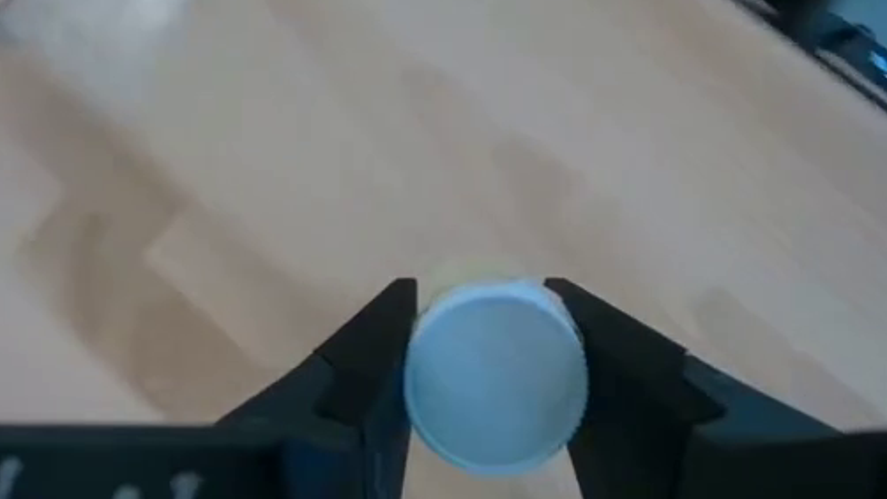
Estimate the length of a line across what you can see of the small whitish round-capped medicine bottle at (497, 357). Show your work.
True size ≈ 2.6 cm
Edges: (497, 282), (497, 475)
Size in pixels = 475 - 282 = 193 px
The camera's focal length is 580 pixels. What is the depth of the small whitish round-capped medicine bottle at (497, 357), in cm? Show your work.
Distance from the camera = focal length × true size / size in pixels = 580 × 2.6 / 193 = 7.8 cm
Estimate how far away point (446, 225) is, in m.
0.219
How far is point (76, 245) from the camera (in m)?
0.267
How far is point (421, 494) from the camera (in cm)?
25.1
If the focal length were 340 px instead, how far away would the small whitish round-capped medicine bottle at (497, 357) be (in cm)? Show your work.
Distance from the camera = focal length × true size / size in pixels = 340 × 2.6 / 193 = 4.6 cm
